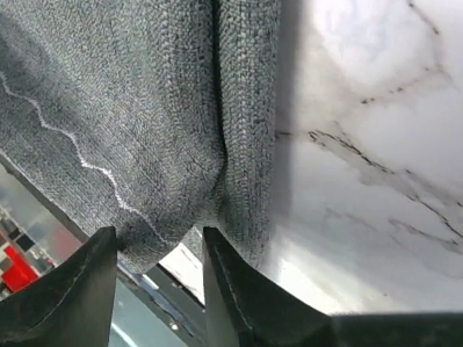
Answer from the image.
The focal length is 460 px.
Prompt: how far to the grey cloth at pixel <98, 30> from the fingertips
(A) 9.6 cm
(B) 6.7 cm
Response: (B)

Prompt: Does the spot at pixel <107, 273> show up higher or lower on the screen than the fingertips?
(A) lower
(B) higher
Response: (A)

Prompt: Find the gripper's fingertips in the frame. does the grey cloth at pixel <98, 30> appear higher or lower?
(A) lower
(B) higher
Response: (B)

